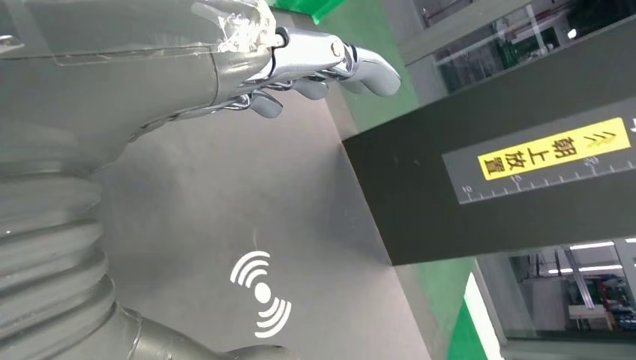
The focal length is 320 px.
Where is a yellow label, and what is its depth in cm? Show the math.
Pixel: (597, 139)
Opposite edges: (550, 135), (557, 164)
Span in the image = √((557 − 550)² + (164 − 135)²) = 30 px
Real span ≈ 2.3 cm
Distance = focal length × real span / span in the image = 320 × 2.3 / 30 = 24.5 cm
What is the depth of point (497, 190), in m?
0.27
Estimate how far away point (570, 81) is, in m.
0.23
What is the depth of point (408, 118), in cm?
30.0
